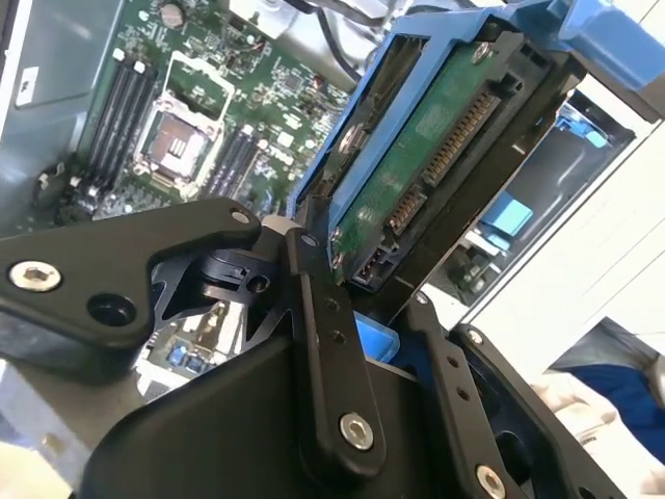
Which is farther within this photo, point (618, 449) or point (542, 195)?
point (618, 449)

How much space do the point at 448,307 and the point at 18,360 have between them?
347 millimetres

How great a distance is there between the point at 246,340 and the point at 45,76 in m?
0.344

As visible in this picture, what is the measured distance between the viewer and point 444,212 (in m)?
0.106

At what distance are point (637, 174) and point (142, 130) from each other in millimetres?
590

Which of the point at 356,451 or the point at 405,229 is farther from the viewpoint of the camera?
the point at 405,229

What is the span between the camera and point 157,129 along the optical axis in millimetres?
448

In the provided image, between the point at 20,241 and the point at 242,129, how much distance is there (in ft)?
1.319

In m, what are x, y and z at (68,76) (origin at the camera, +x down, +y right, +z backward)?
(-0.153, -0.235, -0.363)

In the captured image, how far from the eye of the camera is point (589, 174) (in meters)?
0.322

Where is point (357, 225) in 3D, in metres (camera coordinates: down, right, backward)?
(-0.007, 0.008, -0.125)

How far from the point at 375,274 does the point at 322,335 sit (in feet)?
0.120

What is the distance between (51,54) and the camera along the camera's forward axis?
1.048ft

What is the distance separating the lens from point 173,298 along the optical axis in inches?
3.96

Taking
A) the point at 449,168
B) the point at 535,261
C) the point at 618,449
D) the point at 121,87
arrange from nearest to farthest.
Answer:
the point at 449,168 < the point at 121,87 < the point at 535,261 < the point at 618,449

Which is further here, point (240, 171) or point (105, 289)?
point (240, 171)

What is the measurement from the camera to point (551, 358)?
2.166 feet

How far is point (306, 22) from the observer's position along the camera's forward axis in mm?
413

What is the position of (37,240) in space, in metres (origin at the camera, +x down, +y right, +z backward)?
(-0.001, -0.051, -0.071)

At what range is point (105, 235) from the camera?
8.0 cm

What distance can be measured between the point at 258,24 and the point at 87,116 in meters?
0.236

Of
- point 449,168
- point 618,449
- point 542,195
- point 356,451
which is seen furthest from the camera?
point 618,449

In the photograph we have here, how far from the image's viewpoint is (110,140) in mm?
453
